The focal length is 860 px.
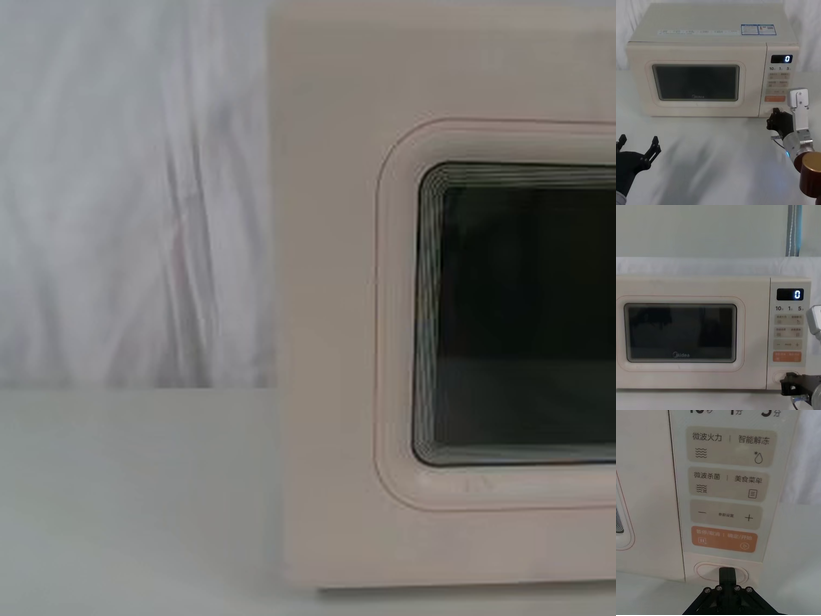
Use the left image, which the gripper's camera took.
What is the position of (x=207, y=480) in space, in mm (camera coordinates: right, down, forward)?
(-59, 103, 516)

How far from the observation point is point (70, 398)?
647 mm

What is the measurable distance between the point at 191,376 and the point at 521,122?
45.6 cm

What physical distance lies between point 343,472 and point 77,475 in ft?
0.758

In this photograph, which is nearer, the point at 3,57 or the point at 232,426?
the point at 232,426

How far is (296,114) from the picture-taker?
0.311 metres

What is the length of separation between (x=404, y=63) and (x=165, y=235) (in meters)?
0.409

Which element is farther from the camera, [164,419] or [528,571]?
[164,419]

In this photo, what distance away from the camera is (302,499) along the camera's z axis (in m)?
0.360

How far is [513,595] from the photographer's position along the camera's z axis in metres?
0.382

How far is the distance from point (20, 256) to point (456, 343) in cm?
45.3

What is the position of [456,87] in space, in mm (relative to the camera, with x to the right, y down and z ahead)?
(53, -77, 306)

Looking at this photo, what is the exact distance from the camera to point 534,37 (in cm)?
30.0

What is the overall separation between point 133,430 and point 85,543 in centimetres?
13.7

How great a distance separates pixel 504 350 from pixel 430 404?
37mm

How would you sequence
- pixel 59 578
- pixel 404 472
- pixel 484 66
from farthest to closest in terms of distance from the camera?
1. pixel 59 578
2. pixel 404 472
3. pixel 484 66

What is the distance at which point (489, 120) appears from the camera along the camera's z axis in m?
0.309

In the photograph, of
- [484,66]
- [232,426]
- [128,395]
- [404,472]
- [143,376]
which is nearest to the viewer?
[484,66]

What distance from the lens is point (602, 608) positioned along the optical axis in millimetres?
368

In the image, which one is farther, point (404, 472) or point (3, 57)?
point (3, 57)

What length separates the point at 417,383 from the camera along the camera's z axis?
0.344 meters

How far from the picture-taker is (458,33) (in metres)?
0.301

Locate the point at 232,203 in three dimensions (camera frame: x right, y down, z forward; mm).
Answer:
(-54, -78, 679)
